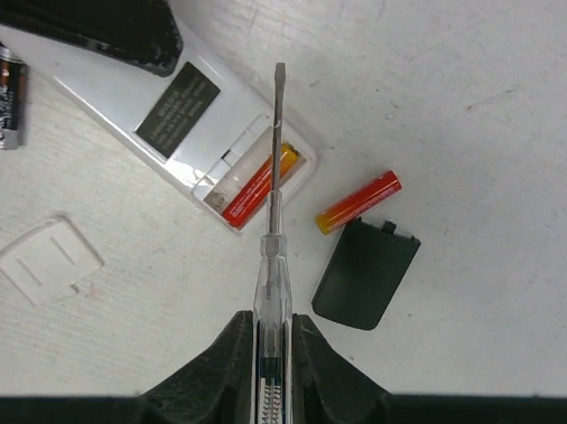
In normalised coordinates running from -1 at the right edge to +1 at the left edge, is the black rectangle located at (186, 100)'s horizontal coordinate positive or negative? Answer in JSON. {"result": "positive"}
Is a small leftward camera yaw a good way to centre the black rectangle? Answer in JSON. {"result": "yes"}
